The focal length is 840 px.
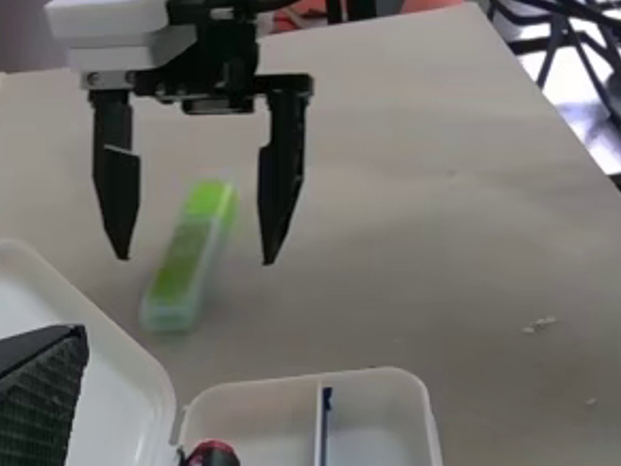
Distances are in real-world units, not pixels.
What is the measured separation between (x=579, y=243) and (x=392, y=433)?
0.493ft

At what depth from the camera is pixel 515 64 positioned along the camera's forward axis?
2.015 ft

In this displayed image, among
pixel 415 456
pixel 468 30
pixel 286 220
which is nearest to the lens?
pixel 415 456

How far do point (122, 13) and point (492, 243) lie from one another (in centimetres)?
19.3

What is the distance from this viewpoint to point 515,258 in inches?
14.95

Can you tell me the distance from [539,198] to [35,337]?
36.4 centimetres

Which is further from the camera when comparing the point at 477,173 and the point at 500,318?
the point at 477,173

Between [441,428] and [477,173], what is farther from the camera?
[477,173]

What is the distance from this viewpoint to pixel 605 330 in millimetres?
321

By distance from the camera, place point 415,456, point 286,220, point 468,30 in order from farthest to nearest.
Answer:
point 468,30 → point 286,220 → point 415,456

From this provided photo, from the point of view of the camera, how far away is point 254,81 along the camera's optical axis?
360mm

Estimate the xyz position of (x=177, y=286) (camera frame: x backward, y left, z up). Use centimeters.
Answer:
(-38.6, 6.1, -2.5)

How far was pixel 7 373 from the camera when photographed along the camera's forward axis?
0.261 ft

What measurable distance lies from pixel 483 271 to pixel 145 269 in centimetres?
16.5

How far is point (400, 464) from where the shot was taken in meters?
0.273

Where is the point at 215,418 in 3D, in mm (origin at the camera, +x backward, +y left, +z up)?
(-299, 34, -67)

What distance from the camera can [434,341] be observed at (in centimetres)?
33.2

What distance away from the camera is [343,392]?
0.993ft

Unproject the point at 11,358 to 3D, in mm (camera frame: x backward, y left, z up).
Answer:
(-84, 30, -13)

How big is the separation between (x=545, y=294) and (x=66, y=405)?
11.24 inches

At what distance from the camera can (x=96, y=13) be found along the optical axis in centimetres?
32.6

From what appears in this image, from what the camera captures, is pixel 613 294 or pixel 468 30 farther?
pixel 468 30

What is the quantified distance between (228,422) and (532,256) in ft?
0.534
